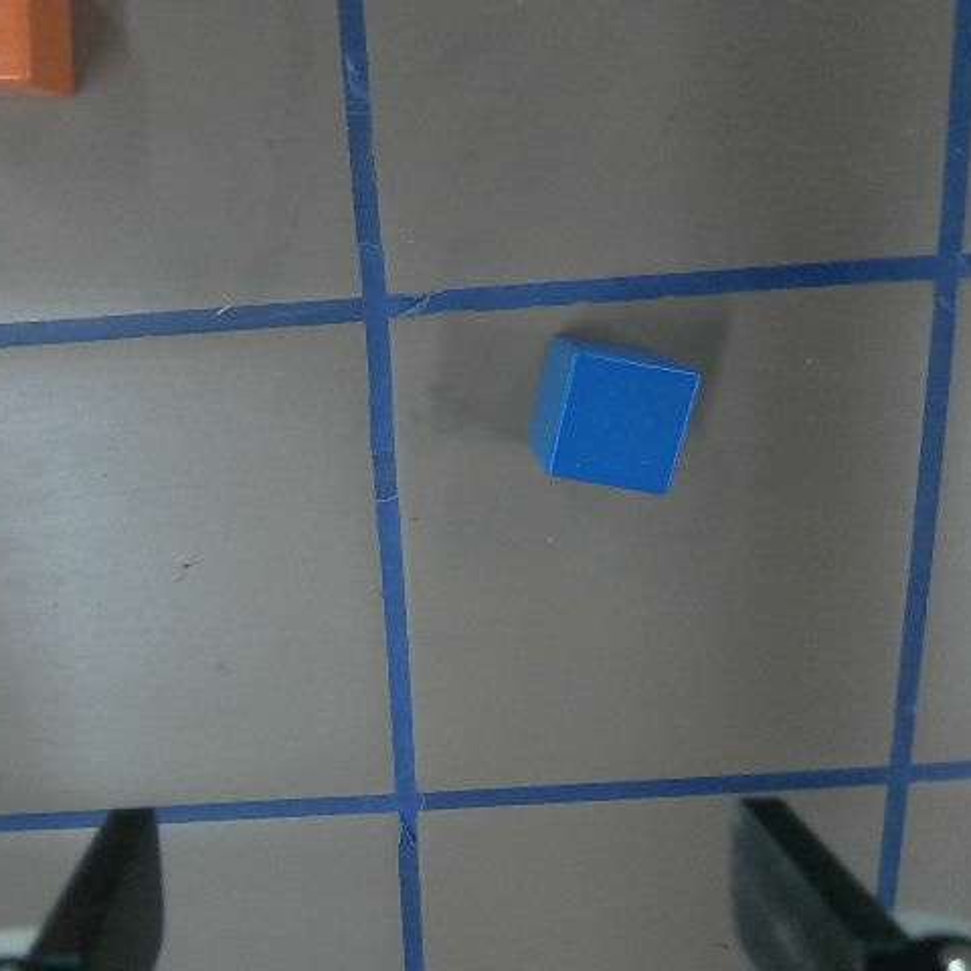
Query: How far is the blue block from where the picture was taken?
Result: 353 mm.
Query: What lateral correction lines the TCP up with the blue block?
Result: Close to 80 mm right.
Query: In the wrist-mounted camera's picture, how far above or below the tool's aim does the blue block appear?
Result: The blue block is 66 mm up.
